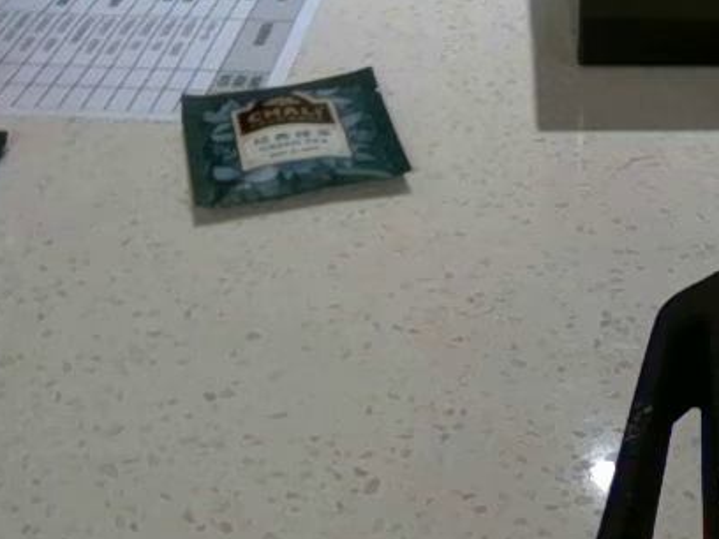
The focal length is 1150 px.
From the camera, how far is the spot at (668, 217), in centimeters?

Estimated at 38.4 centimeters.

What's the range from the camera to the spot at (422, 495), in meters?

Looks like 0.297 meters.

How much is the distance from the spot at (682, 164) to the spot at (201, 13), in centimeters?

Roughly 23.3 centimeters.

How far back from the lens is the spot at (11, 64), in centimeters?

Estimated at 50.8 centimeters.

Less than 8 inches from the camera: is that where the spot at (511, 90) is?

No.

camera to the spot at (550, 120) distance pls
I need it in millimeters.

It's about 442 millimeters away.

